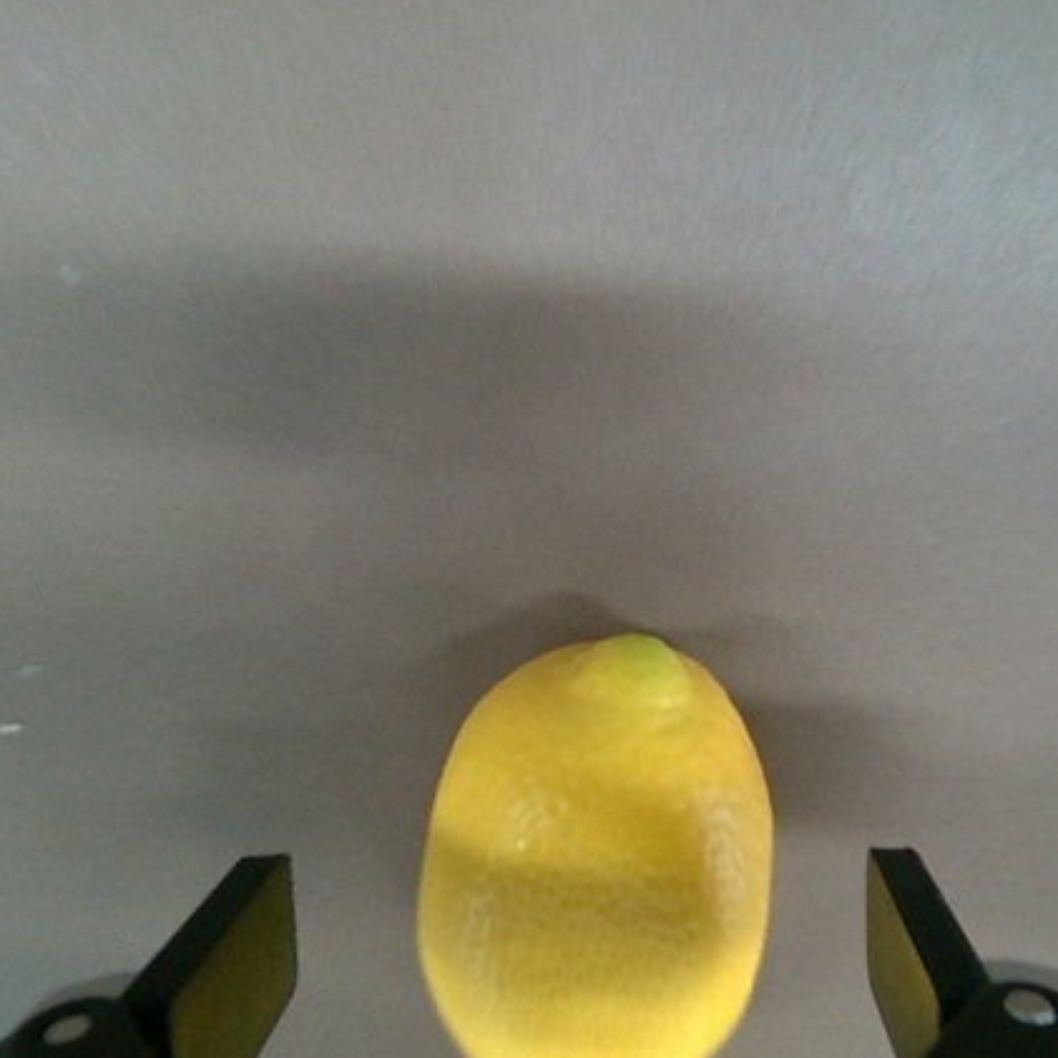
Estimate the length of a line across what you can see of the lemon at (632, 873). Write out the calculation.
Real span ≈ 5.9 cm
Endpoints: (423, 873), (770, 873)
Span in the image = 770 − 423 = 347 px
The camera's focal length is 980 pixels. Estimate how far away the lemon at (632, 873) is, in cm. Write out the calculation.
Distance from the camera = focal length × real span ÷ span in the image = 980 × 5.9 ÷ 347 = 16.7 cm
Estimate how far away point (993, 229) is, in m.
0.18
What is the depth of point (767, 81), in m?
0.17
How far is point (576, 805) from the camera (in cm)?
15.5
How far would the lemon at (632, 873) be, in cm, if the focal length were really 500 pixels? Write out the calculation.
Distance from the camera = focal length × real span ÷ span in the image = 500 × 5.9 ÷ 347 = 8.5 cm
